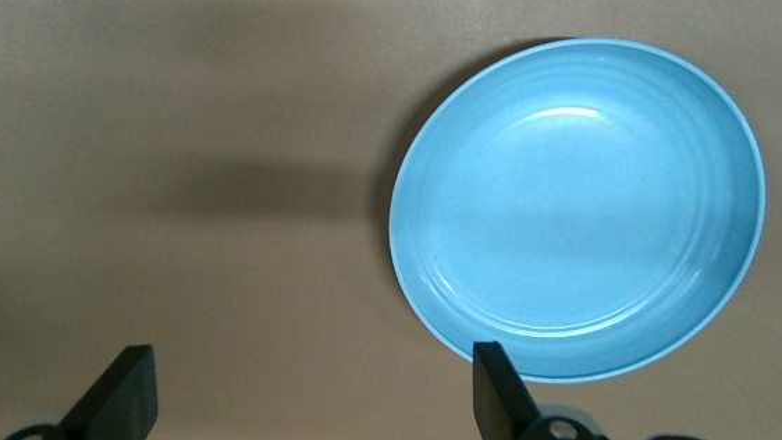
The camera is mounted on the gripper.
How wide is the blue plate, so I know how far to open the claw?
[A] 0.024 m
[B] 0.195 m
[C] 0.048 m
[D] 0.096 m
[B]
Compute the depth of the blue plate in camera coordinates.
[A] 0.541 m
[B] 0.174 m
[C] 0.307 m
[C]
